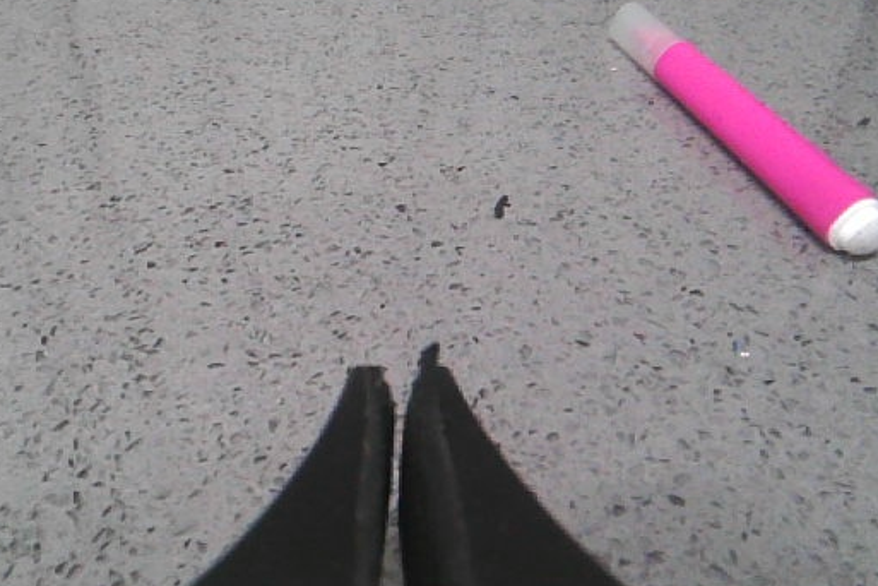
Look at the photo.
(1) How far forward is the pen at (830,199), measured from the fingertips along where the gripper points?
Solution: 9.6cm
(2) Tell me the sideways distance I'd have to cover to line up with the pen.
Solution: Right 10.8cm
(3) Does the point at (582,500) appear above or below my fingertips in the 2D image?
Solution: Below
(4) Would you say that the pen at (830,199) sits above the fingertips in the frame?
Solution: Yes
